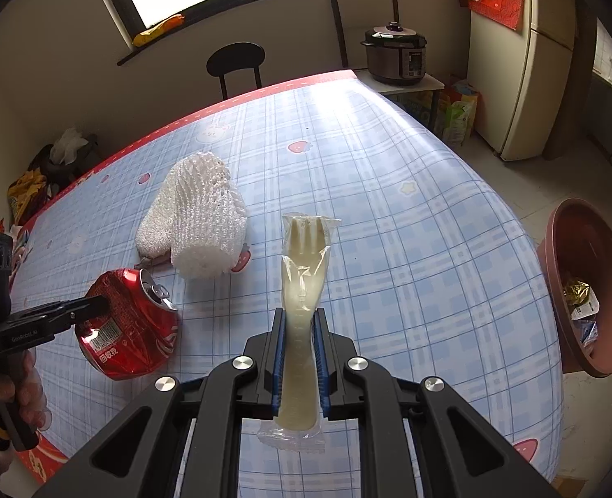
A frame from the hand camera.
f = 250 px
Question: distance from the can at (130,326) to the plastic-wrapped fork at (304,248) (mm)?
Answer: 161 mm

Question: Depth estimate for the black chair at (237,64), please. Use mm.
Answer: 720 mm

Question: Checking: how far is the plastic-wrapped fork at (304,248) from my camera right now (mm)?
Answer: 140 mm

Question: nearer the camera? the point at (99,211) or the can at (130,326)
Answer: the can at (130,326)

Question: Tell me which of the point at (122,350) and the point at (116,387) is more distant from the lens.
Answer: the point at (116,387)

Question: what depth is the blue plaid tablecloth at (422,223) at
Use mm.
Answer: 202 mm

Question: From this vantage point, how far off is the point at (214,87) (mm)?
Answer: 1021 mm

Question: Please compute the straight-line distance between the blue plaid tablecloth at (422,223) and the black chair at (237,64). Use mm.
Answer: 900 mm

